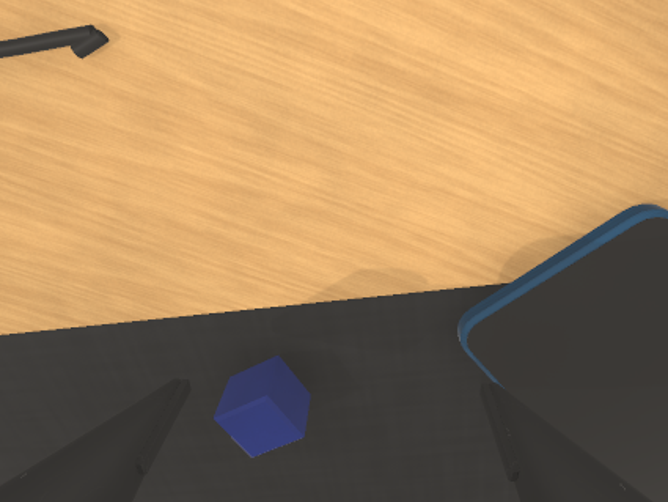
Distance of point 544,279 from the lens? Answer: 5.1 inches
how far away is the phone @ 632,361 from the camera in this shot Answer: 5.6 inches
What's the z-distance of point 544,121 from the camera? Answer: 4.6 inches
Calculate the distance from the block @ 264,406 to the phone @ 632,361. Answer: 5.2 inches
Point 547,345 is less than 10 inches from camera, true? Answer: yes
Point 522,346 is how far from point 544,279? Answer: 1.1 inches
